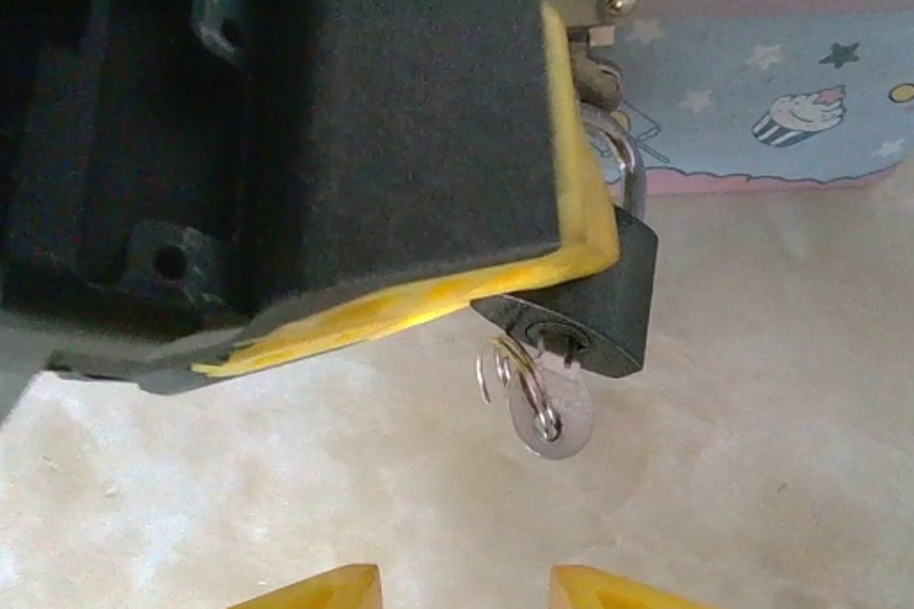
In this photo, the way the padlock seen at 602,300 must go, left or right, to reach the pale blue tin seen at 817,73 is right.
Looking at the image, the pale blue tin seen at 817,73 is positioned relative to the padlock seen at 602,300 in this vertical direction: up.
